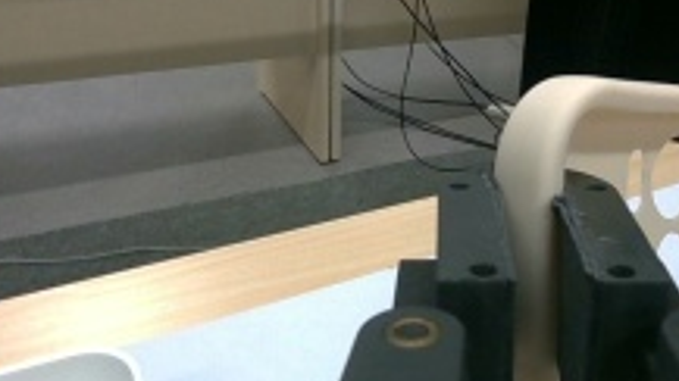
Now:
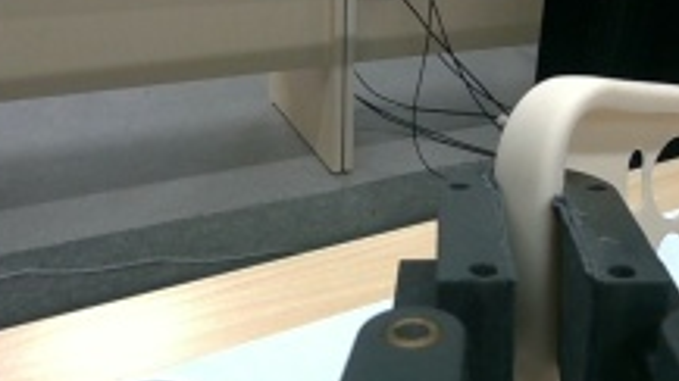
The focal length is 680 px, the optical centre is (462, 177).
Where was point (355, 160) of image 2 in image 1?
[342, 150]
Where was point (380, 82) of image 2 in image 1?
[368, 71]
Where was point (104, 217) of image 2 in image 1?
[89, 206]
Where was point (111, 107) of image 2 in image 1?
[97, 96]
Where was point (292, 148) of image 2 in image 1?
[280, 137]
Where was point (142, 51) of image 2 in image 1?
[126, 39]
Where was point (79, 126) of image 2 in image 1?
[65, 115]
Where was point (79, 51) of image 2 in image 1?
[62, 38]
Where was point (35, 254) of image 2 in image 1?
[19, 243]
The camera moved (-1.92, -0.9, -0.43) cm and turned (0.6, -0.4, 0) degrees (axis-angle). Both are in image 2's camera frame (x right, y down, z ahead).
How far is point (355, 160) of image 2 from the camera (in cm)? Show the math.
Match in image 1: (342, 150)
Lens distortion: small
Corrected for the turn = (342, 150) rotated by (-0.6, 0.4, 0) degrees = (347, 157)
Shift in x = 347 - 355 = -8 px, too small to triangulate
Depth by eye ≈ 199.7 cm
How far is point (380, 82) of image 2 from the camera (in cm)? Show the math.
Match in image 1: (368, 71)
Lens distortion: small
Corrected for the turn = (368, 71) rotated by (-0.6, 0.4, 0) degrees = (373, 78)
Shift in x = 373 - 380 = -7 px, too small to triangulate
Depth by eye ≈ 218.6 cm
